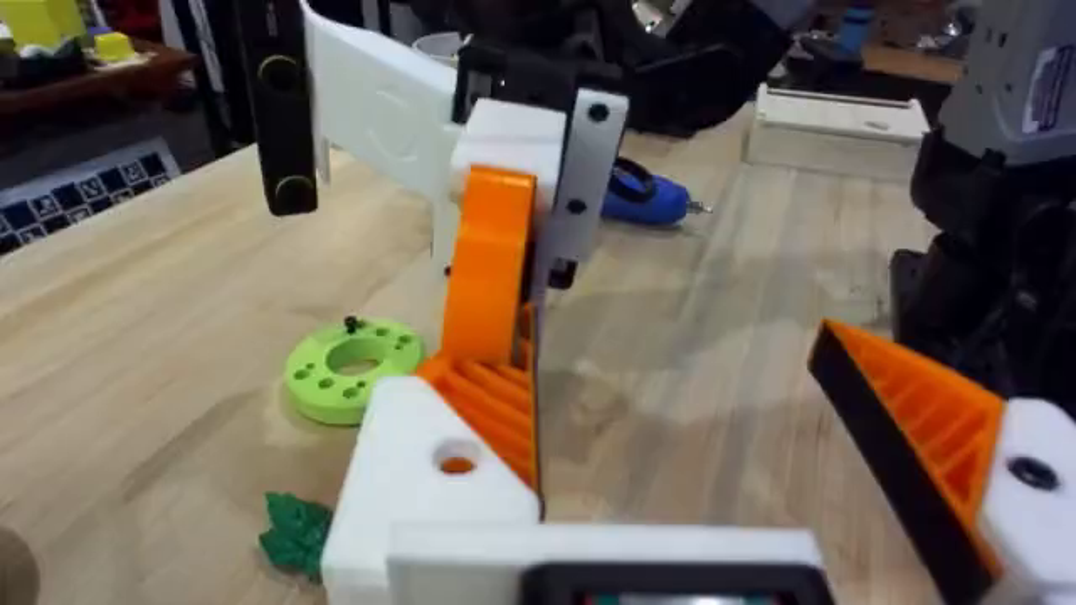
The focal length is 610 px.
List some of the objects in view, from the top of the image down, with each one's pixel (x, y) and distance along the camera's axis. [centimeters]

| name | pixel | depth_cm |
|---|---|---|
| yellow object | [111, 46] | 135.5 |
| white wooden box | [844, 135] | 67.9 |
| black and white checkerboard | [32, 210] | 132.6 |
| lime green ring | [315, 385] | 37.8 |
| dark green plastic object | [295, 541] | 29.5 |

